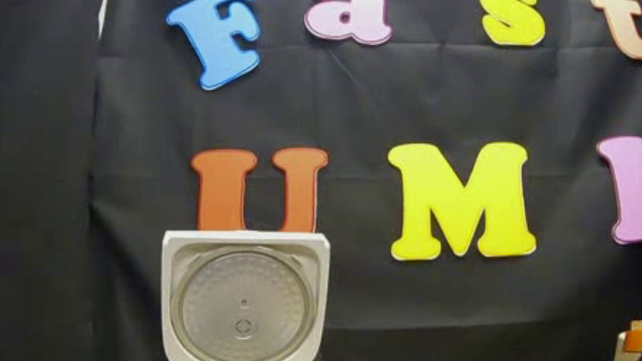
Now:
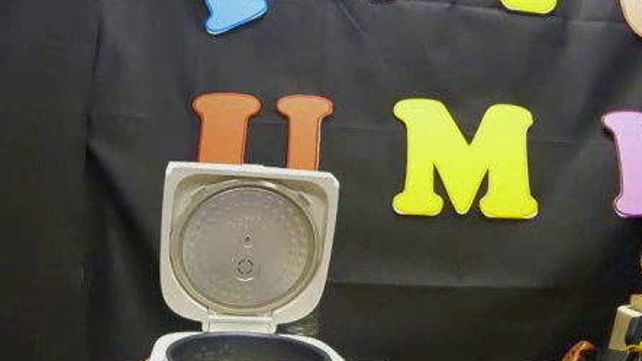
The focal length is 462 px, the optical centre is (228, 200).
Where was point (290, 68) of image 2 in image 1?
[284, 121]
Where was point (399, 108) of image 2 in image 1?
[393, 154]
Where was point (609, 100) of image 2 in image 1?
[603, 127]
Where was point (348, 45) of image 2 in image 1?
[340, 93]
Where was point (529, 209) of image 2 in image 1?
[527, 245]
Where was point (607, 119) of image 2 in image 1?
[602, 147]
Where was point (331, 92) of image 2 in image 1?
[325, 142]
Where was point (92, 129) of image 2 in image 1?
[94, 190]
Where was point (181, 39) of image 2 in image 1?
[177, 96]
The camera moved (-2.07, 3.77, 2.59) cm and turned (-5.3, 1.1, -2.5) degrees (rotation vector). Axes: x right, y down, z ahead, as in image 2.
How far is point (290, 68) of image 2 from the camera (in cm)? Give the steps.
In image 1: (284, 121)
Lens distortion: too large to triangulate
Depth ~ 102.7 cm
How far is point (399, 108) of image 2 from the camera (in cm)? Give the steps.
In image 1: (393, 154)
Lens distortion: too large to triangulate
Depth ~ 96.7 cm
